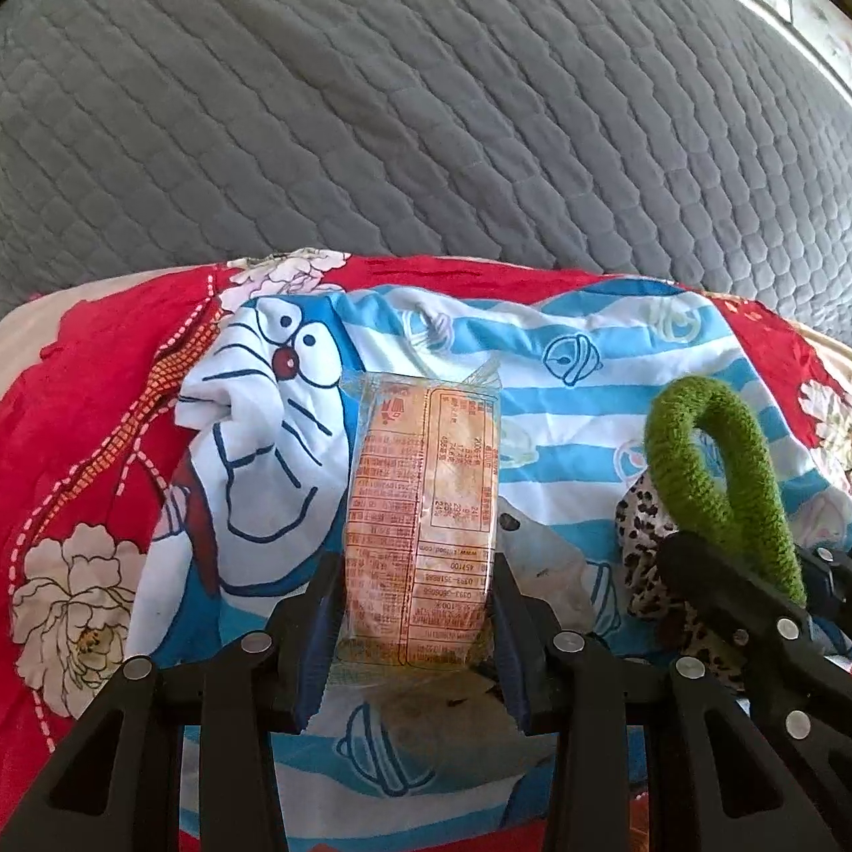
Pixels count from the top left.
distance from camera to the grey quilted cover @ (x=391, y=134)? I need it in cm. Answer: 31.1 centimetres, roughly.
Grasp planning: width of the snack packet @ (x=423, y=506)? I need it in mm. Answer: Close to 37 millimetres.
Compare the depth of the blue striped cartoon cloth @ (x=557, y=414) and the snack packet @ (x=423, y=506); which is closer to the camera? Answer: I'd say the snack packet.
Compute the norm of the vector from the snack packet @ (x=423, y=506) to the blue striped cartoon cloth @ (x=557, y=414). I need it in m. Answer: Best guess: 0.143 metres.
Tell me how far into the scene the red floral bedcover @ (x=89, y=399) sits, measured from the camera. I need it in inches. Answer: Roughly 7.8 inches from the viewpoint.
